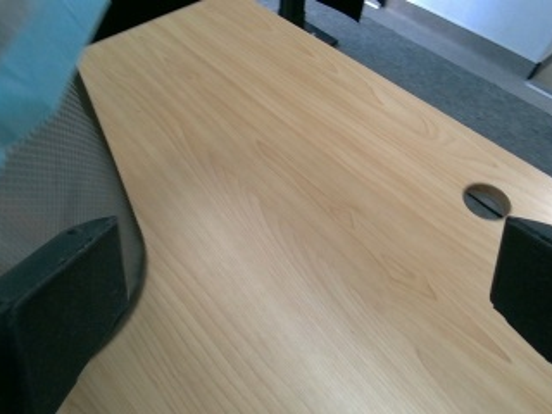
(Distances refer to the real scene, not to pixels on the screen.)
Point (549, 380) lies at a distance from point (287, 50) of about 19.6 inches.
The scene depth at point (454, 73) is 62.2 inches.
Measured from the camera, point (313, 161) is 17.1 inches away.
